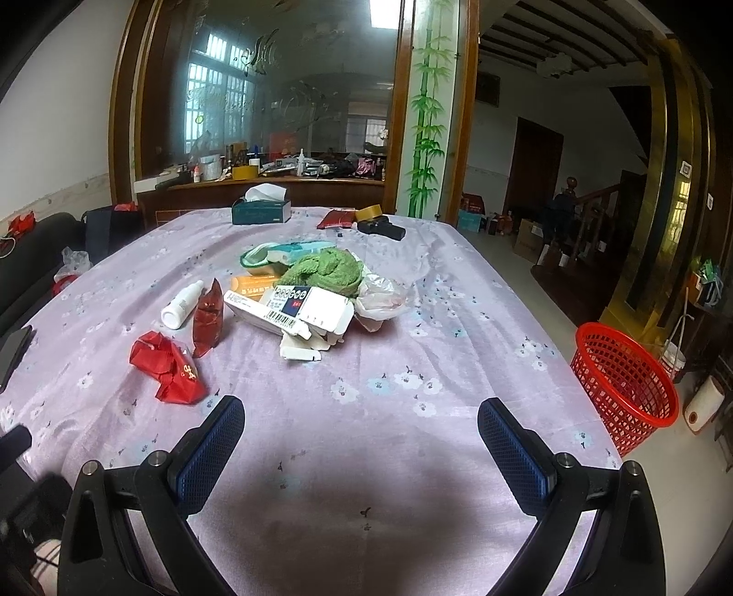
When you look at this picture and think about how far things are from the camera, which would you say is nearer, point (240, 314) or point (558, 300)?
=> point (240, 314)
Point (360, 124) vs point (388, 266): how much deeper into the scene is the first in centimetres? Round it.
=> about 46 centimeters
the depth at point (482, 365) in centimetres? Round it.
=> about 28 centimeters
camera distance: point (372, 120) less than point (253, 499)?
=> no
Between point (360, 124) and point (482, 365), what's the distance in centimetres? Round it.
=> about 108 centimeters
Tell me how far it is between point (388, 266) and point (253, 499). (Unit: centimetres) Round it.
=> about 42 centimeters
